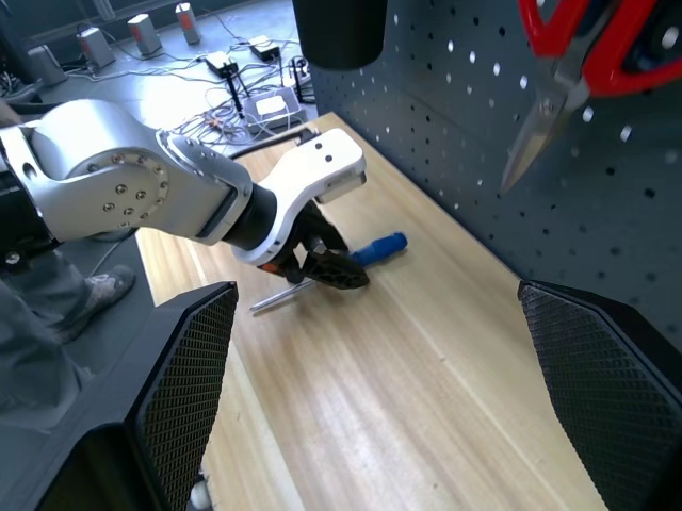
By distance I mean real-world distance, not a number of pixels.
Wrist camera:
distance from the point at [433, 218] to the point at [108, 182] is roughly 29.8 centimetres
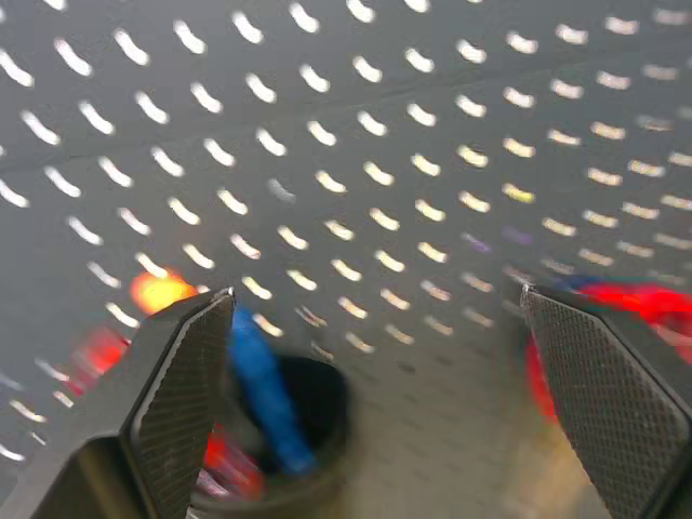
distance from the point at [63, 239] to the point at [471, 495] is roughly 31.5 centimetres
